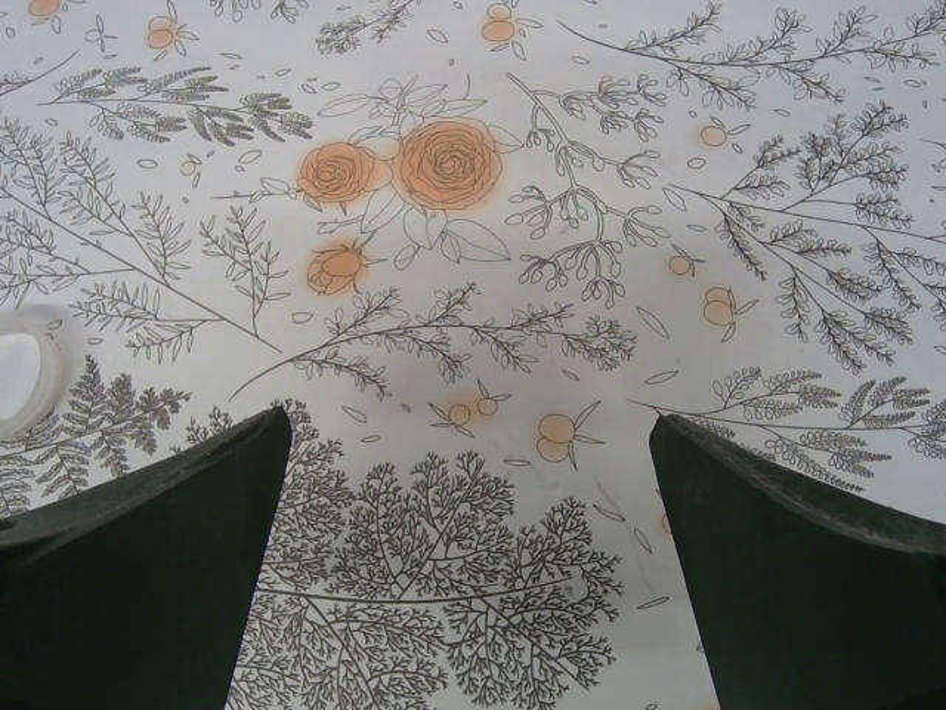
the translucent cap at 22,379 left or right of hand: Left.
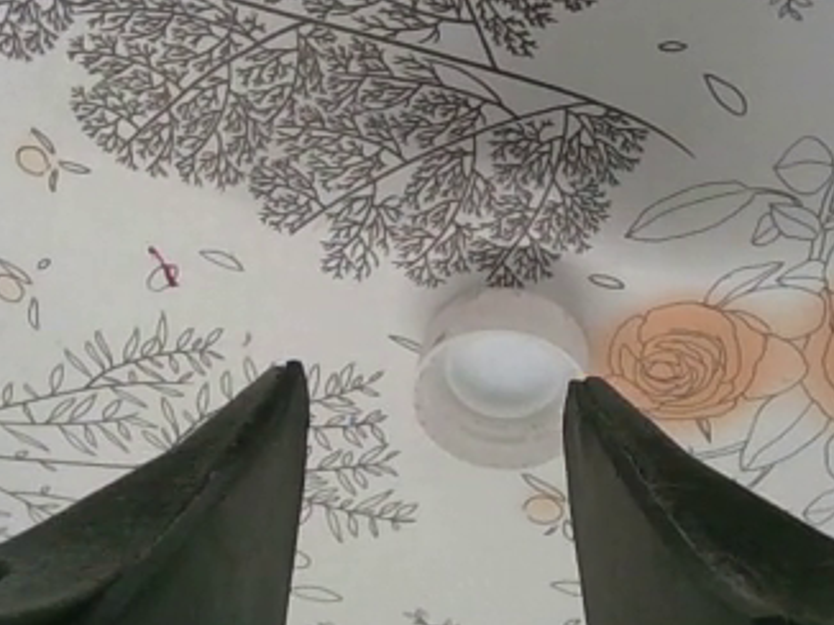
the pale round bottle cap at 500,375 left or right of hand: Right.
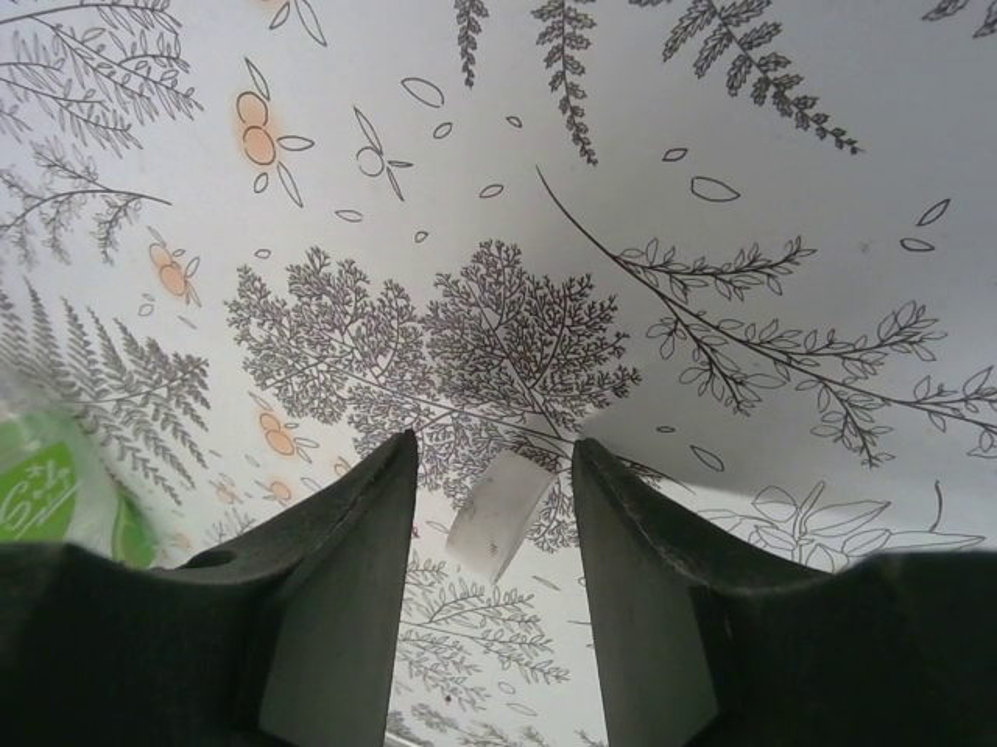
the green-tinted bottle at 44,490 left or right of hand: Left.
